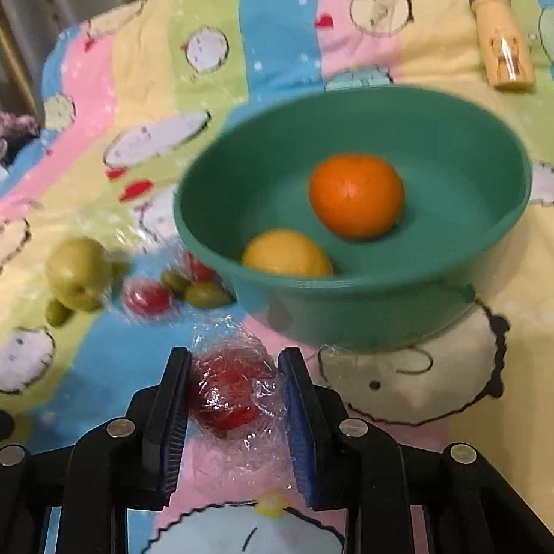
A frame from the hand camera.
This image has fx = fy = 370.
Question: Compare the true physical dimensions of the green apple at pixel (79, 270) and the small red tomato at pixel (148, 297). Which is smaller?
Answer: The small red tomato

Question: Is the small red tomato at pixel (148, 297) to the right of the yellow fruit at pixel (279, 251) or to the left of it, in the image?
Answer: Left

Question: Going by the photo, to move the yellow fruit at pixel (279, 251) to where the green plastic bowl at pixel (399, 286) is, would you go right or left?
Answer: Right

